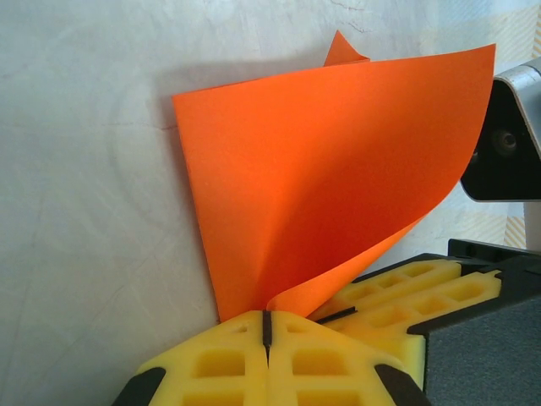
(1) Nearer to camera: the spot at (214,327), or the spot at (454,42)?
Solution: the spot at (214,327)
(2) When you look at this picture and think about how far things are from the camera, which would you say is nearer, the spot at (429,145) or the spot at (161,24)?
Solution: the spot at (161,24)
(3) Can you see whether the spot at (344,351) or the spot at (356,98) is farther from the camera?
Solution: the spot at (356,98)
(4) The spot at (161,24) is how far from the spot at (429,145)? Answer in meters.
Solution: 0.084 m
